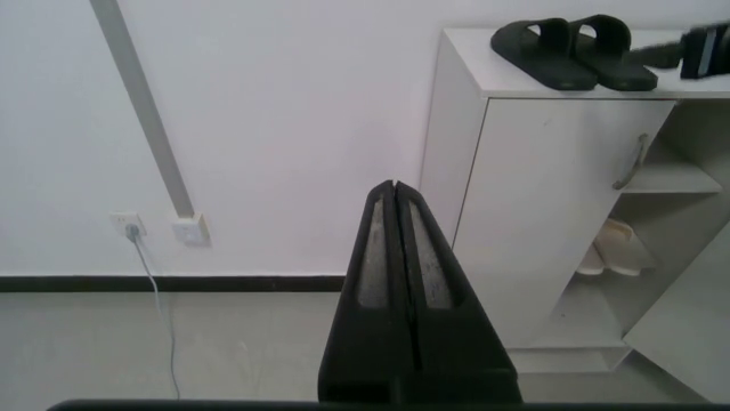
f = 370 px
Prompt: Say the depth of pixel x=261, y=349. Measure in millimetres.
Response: 958 millimetres

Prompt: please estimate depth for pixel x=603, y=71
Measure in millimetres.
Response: 444 millimetres

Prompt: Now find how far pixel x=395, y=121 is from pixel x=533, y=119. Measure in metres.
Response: 0.334 metres

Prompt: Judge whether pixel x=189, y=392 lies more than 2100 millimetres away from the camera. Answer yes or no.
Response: no

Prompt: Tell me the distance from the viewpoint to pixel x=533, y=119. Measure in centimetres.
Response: 45.2 centimetres

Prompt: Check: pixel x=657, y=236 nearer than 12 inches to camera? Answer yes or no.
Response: no

